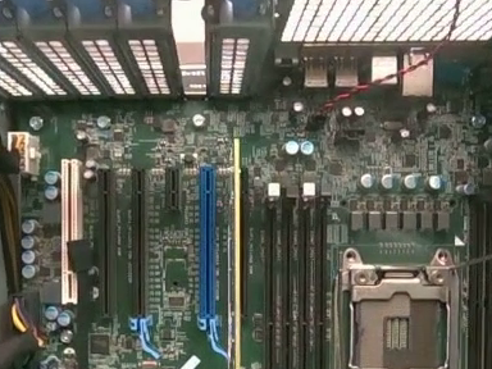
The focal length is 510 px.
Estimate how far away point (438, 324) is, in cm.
30.7
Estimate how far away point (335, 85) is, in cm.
30.1
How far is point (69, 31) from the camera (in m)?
0.20
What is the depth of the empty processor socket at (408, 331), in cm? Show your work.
Real size: about 6.7 cm
Edges: (349, 332), (458, 331)
Size in pixels = sqrt((458 - 349)^2 + (332 - 331)^2) = 109 px
Distance from the camera = focal length * real size / size in pixels = 510 * 6.7 / 109 = 31.3 cm
